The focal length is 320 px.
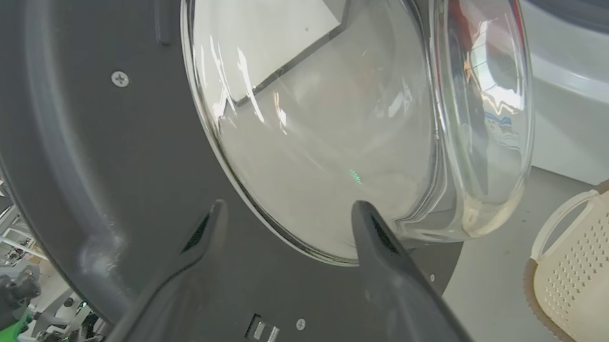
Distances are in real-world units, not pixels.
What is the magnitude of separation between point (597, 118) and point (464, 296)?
0.370 m

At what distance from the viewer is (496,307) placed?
57.1cm

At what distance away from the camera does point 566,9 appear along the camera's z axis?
14.22 inches

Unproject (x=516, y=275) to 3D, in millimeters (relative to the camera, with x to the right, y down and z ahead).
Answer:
(379, 189, 581)

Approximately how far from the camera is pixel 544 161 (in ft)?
1.989

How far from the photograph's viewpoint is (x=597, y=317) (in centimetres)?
37.0

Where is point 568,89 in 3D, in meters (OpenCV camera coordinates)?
(0.342, -0.105, 0.430)

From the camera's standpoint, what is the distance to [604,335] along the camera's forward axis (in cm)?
35.1

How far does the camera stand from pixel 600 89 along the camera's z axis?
0.398 m

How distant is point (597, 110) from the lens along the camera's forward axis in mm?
423

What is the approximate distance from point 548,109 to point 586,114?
0.163 ft

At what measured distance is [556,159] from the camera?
22.59 inches

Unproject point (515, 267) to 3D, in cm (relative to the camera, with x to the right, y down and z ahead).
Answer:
(38.5, 17.7, 59.3)

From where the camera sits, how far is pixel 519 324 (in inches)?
20.79
